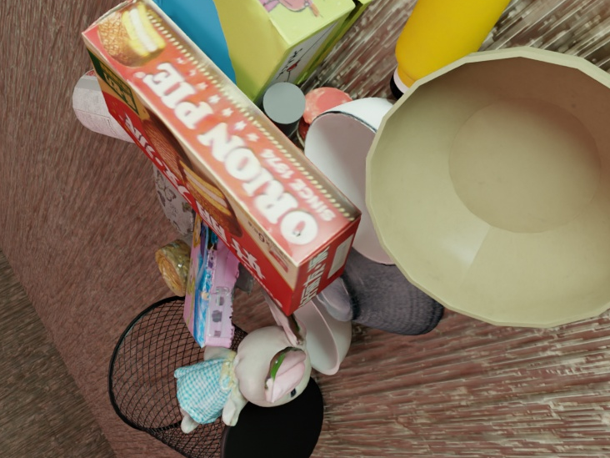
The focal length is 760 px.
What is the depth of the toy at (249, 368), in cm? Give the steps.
Endpoints: (180, 427), (301, 332)
True size ≈ 14.9 cm
Apparent size = √((301 - 180)² + (427 - 332)²) = 154 px
Distance from the camera = focal length × true size / apparent size = 760 × 14.9 / 154 = 73.5 cm
